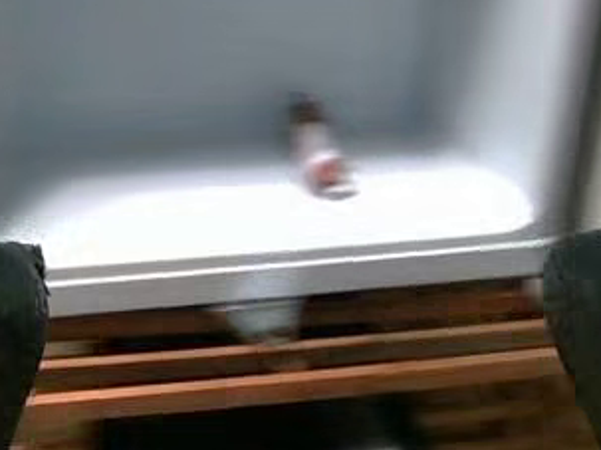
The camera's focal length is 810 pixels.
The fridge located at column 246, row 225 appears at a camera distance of 51.5 cm.
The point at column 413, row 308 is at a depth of 51.9 cm.
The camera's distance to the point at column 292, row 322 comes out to 48.8 cm.
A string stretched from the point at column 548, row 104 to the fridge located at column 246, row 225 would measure 19.6 cm.
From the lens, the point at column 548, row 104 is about 48.4 cm away.
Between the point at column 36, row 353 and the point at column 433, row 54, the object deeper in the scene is the point at column 433, row 54.
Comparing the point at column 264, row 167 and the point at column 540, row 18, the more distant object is the point at column 264, row 167.
